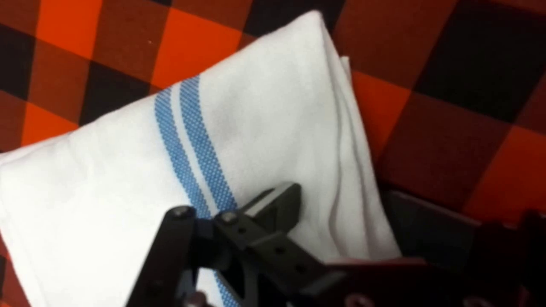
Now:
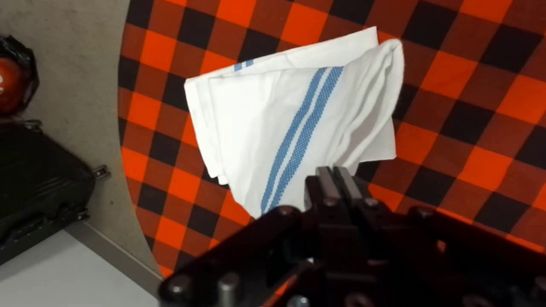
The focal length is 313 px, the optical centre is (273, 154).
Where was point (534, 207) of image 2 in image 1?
out of view
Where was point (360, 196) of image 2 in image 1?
on the gripper
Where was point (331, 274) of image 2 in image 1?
on the gripper
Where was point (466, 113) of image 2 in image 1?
out of view
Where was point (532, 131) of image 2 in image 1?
out of view
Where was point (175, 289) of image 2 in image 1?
on the gripper
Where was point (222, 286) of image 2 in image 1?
on the gripper
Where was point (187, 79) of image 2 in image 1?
out of view
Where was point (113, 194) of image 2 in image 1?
hidden
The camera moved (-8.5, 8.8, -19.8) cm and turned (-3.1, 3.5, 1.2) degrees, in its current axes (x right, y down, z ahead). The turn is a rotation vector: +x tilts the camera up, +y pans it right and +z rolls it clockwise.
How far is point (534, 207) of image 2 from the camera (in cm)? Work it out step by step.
In image 1: out of view, so can't triangulate
Depth by eye: about 34.2 cm
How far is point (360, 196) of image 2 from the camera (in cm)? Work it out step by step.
In image 1: it moves with the camera, so can't triangulate
Depth by eye: about 13.7 cm
